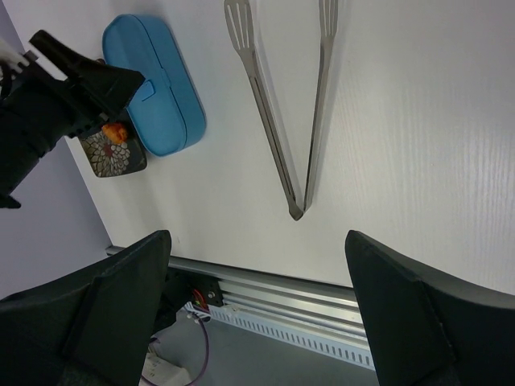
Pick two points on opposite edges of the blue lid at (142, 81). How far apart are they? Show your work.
Real size ~ 18.7 cm
Opposite edges: (115, 18), (173, 152)
Size in the image = sqrt((173 - 115)**2 + (152 - 18)**2) = 146 px
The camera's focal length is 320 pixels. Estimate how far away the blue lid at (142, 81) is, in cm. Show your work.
Depth = focal length * real size / size in the image = 320 * 18.7 / 146 = 41.0 cm
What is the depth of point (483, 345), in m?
0.058
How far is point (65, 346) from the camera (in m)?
0.069
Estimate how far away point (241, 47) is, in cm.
37.5
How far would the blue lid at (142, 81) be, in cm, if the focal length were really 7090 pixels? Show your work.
Depth = focal length * real size / size in the image = 7090 * 18.7 / 146 = 908.1 cm
